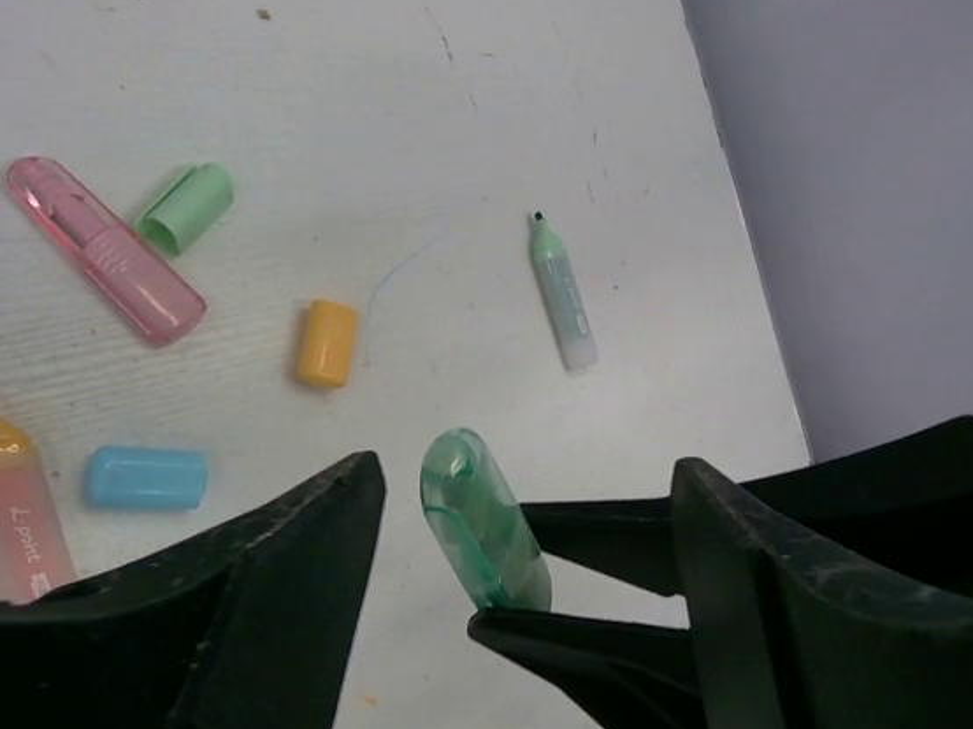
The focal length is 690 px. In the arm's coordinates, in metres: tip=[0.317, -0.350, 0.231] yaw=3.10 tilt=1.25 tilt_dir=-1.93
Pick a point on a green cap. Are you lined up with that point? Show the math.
Green cap: at (201, 194)
Spot straight below the gripper: (503, 473)
Gap right in the image ≈ -0.027 m
Gap up in the image ≈ 0.131 m
Image right, in the arm's axes = (cos(yaw), sin(yaw)) = (cos(3.10), sin(3.10)) = (-0.999, 0.042)
Image up, in the arm's axes = (-sin(yaw), cos(yaw)) = (-0.042, -0.999)
Move = gap right × image right + gap up × image up = -0.027 × (-0.999, 0.042) + 0.131 × (-0.042, -0.999) = (0.021, -0.132) m
Target = tip + move = (0.317, -0.350) + (0.021, -0.132) = (0.338, -0.482) m
Length of the move = √(0.021² + (-0.132)²) = 0.134 m
Lined up (within 0.02 m)? 0.134 ≥ 0.02, so no
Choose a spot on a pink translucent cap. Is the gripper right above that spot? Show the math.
Pink translucent cap: at (130, 273)
Spot straight below the gripper: (503, 473)
Gap right in the image ≈ -0.047 m
Gap up in the image ≈ 0.092 m
Image right, in the arm's axes = (cos(yaw), sin(yaw)) = (cos(3.10), sin(3.10)) = (-0.999, 0.042)
Image up, in the arm's axes = (-sin(yaw), cos(yaw)) = (-0.042, -0.999)
Move = gap right × image right + gap up × image up = -0.047 × (-0.999, 0.042) + 0.092 × (-0.042, -0.999) = (0.043, -0.094) m
Target = tip + move = (0.317, -0.350) + (0.043, -0.094) = (0.360, -0.444) m
Length of the move = √(0.043² + (-0.094)²) = 0.103 m
Lined up (within 0.02 m)? 0.103 ≥ 0.02, so no
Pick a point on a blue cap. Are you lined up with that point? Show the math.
Blue cap: at (127, 478)
Spot straight below the gripper: (503, 473)
Gap right in the image ≈ -0.037 m
Gap up in the image ≈ 0.009 m
Image right, in the arm's axes = (cos(yaw), sin(yaw)) = (cos(3.10), sin(3.10)) = (-0.999, 0.042)
Image up, in the arm's axes = (-sin(yaw), cos(yaw)) = (-0.042, -0.999)
Move = gap right × image right + gap up × image up = -0.037 × (-0.999, 0.042) + 0.009 × (-0.042, -0.999) = (0.037, -0.011) m
Target = tip + move = (0.317, -0.350) + (0.037, -0.011) = (0.354, -0.361) m
Length of the move = √(0.037² + (-0.011)²) = 0.039 m
Lined up (within 0.02 m)? 0.039 ≥ 0.02, so no
